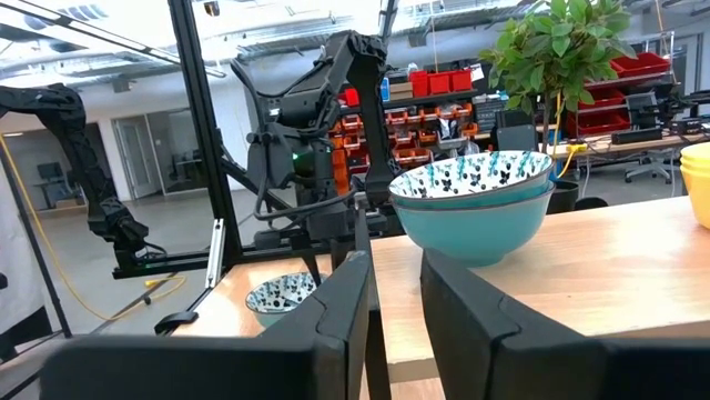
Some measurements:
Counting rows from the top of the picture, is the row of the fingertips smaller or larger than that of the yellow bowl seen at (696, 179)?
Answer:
The row number is larger for the fingertips.
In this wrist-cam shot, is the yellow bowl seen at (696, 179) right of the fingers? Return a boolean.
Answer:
true
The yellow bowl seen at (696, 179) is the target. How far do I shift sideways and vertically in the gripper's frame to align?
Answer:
It's 0.245 m right and 0.021 m down.
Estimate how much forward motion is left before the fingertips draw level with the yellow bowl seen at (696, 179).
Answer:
Estimated 0.161 m.
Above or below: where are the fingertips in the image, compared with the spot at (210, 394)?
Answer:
In the image, the fingertips are above the spot at (210, 394).
